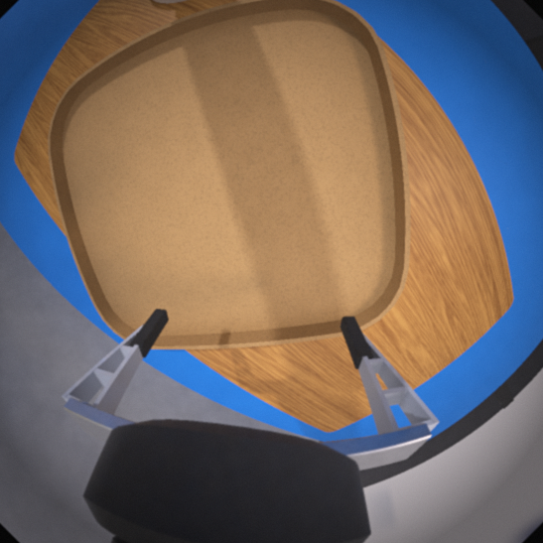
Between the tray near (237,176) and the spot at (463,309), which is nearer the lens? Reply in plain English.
Of the spot at (463,309) and the tray near (237,176), nearest the camera position is the tray near (237,176).
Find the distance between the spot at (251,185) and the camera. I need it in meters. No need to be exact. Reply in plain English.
The picture puts the spot at (251,185) at a depth of 0.16m.
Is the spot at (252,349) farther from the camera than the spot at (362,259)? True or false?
true
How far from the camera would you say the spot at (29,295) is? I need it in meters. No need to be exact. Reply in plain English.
The picture puts the spot at (29,295) at a depth of 0.36m.
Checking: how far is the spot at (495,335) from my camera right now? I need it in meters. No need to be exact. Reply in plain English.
The estimated depth of the spot at (495,335) from the camera is 0.21m.
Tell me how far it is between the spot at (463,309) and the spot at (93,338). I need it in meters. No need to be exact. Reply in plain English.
From the spot at (463,309) to the spot at (93,338) it is 0.73m.
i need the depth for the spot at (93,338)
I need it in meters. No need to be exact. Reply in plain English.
The camera is separated from the spot at (93,338) by 0.45m.
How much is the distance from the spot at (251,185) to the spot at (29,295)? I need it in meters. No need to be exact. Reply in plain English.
The real-world distance between the spot at (251,185) and the spot at (29,295) is approximately 0.67m.
